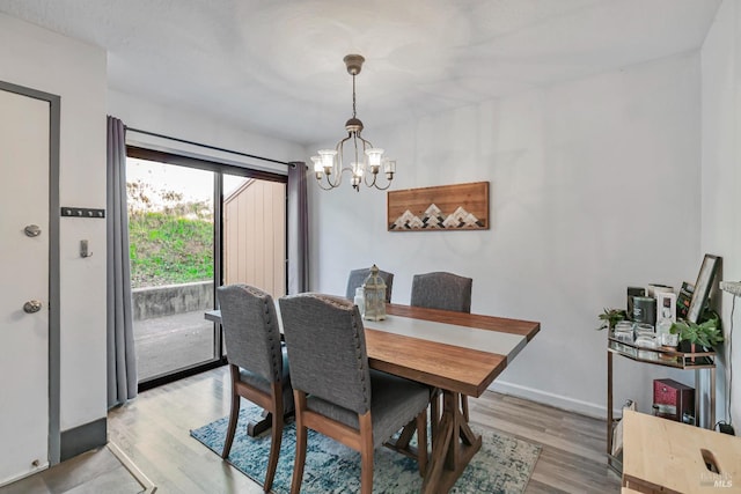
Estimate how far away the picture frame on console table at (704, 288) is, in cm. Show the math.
Opposite edges: (714, 254), (691, 322)
Real size: about 38.3 cm
Apparent size = sqrt((714 - 691)^2 + (322 - 254)^2) = 72 px
Focal length: about 340 px
Depth = focal length * real size / apparent size = 340 * 38.3 / 72 = 180.9 cm
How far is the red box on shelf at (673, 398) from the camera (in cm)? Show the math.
Opposite edges: (673, 379), (673, 420)
Real size: about 23.4 cm
Apparent size = 420 - 379 = 41 px
Depth = focal length * real size / apparent size = 340 * 23.4 / 41 = 194.0 cm
